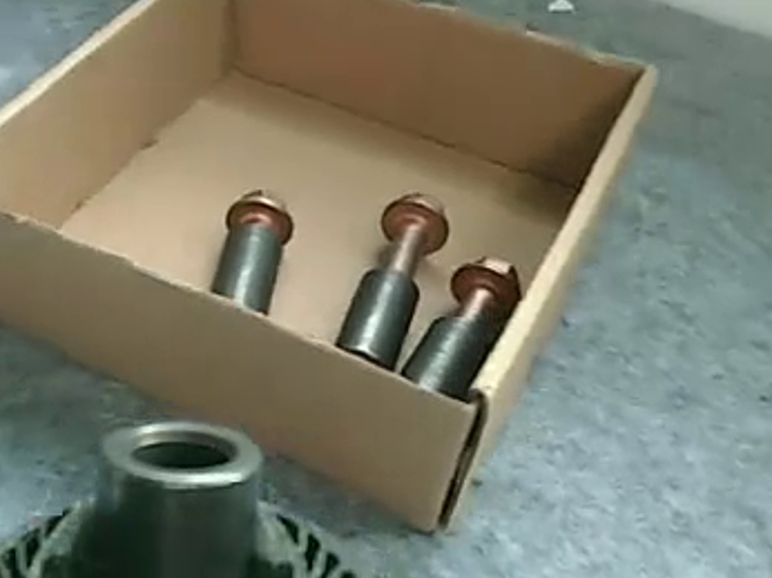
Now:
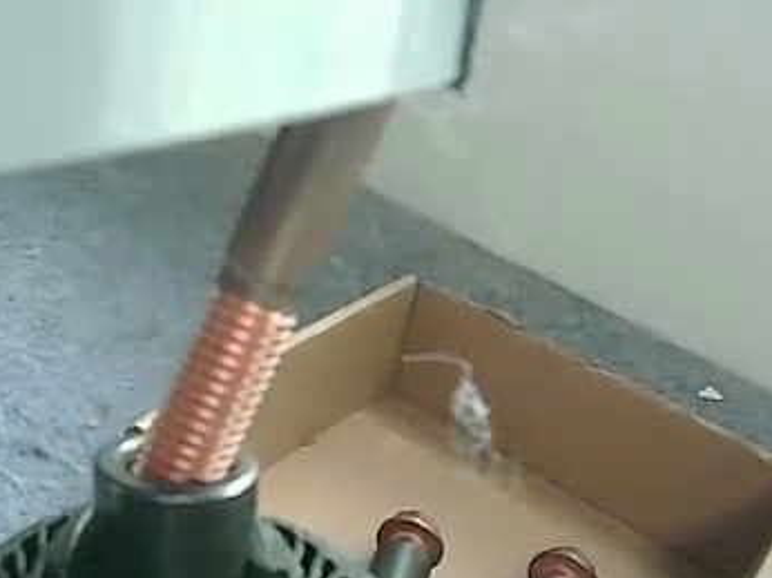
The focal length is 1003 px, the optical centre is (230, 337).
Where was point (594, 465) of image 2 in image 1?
[440, 105]
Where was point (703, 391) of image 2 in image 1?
[554, 4]
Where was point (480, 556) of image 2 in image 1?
[333, 221]
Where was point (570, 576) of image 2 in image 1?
[420, 222]
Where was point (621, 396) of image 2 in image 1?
[454, 26]
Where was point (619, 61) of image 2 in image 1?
out of view
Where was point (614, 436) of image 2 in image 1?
[454, 70]
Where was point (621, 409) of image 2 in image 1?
[456, 40]
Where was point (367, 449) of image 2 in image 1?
[213, 138]
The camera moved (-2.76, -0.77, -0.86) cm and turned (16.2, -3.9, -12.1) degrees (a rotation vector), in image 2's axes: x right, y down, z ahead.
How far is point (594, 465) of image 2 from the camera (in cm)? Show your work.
Same point in image 1: (440, 105)
Lens distortion: small
Without the rotation = (440, 105) rotated by (-16.2, 3.9, 12.1) degrees = (522, 445)
Shift in x = 522 - 594 = -72 px
Pixels from centre = 522 - 230 = 292 px
Depth = (focal length * move right - pixels from centre * move ahead) / shift = (1003 * (-2.76) - 292 * (-0.86)) / (-72) = (-2768.28 - (-251.12)) / (-72) = -2517.16 / (-72) = 35.0 cm
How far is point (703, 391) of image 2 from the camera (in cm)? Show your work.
Same point in image 1: (554, 4)
Lens distortion: small
Without the rotation = (554, 4) rotated by (-16.2, 3.9, 12.1) degrees = (648, 372)
Shift in x = 648 - 703 = -55 px
Pixels from centre = 648 - 230 = 418 px
Depth = (focal length * move right - pixels from centre * move ahead) / shift = (1003 * (-2.76) - 418 * (-0.86)) / (-55) = (-2768.28 - (-359.48)) / (-55) = -2408.8 / (-55) = 43.8 cm
